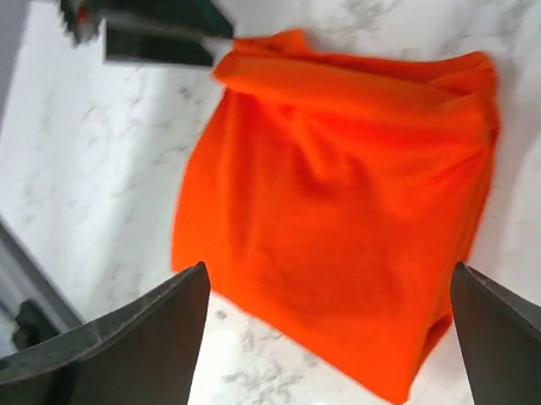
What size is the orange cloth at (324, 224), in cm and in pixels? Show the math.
Real size ≈ 19.2 cm
Edges: (292, 338), (371, 59)
Apparent size = √((371 − 292)² + (338 − 59)²) = 290 px
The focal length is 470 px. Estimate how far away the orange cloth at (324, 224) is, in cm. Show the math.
Depth = focal length × real size / apparent size = 470 × 19.2 / 290 = 31.1 cm
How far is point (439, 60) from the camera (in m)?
0.286
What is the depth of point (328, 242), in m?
0.300
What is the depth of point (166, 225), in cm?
42.6
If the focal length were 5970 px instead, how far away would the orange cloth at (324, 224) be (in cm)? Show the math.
Depth = focal length × real size / apparent size = 5970 × 19.2 / 290 = 395.3 cm
